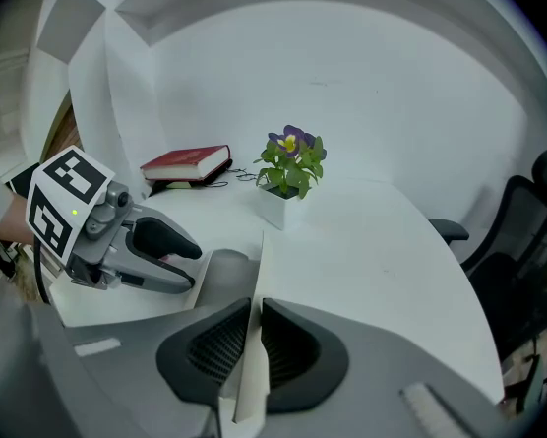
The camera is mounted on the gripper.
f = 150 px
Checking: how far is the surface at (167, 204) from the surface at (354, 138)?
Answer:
Measured in 3D, the distance from the surface at (167, 204) to the surface at (354, 138) is 55.8 centimetres.
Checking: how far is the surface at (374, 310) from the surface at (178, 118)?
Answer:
Measured in 3D, the distance from the surface at (374, 310) to the surface at (178, 118) is 69.7 centimetres.
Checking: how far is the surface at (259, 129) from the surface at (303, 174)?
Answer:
Measured in 3D, the distance from the surface at (259, 129) to the surface at (303, 174) is 32.1 centimetres.
